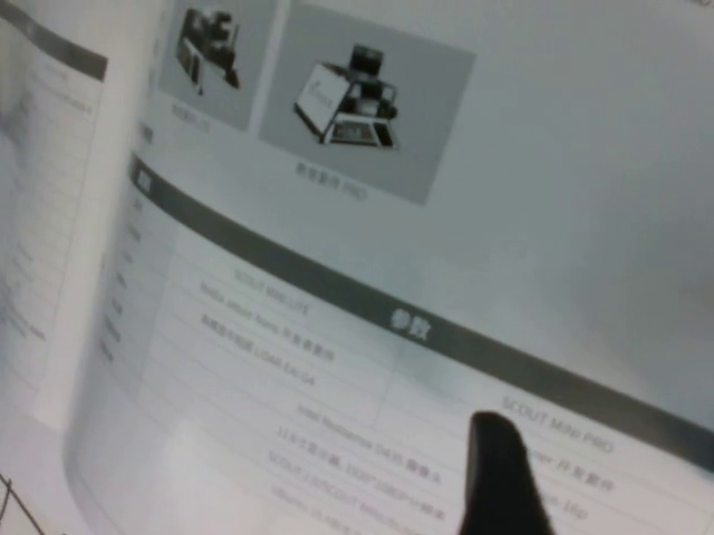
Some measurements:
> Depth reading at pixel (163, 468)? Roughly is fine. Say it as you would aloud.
Twenty-one centimetres.
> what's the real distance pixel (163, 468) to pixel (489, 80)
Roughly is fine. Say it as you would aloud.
Fifteen centimetres.
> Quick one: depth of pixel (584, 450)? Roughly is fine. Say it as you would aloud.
Fifteen centimetres.
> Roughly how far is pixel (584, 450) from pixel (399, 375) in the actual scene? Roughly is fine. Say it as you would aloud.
Four centimetres.
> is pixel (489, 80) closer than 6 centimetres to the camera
No.
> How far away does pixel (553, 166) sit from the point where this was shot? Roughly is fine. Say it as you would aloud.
Fifteen centimetres.
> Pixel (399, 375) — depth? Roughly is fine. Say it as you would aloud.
Seventeen centimetres.
